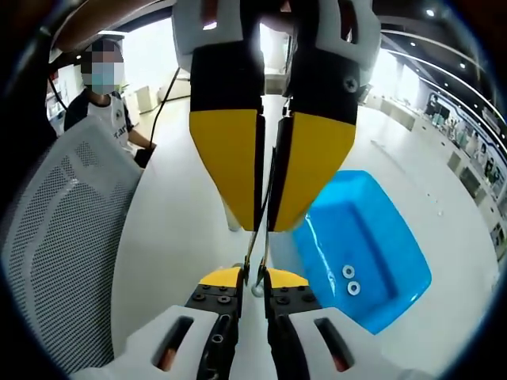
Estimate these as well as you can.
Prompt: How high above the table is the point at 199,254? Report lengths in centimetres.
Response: 0.0

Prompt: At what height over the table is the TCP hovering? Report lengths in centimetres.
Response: 2.8

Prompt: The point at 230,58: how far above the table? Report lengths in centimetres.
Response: 16.2

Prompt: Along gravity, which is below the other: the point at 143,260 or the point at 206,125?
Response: point at 143,260

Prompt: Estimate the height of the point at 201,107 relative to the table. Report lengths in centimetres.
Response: 14.7

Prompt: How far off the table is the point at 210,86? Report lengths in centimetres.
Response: 15.4

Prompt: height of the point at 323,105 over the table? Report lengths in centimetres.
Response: 14.9

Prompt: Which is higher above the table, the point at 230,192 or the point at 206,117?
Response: point at 206,117

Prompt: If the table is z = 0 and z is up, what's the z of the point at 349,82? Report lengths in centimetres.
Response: 15.9

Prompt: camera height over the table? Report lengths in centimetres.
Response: 16.1

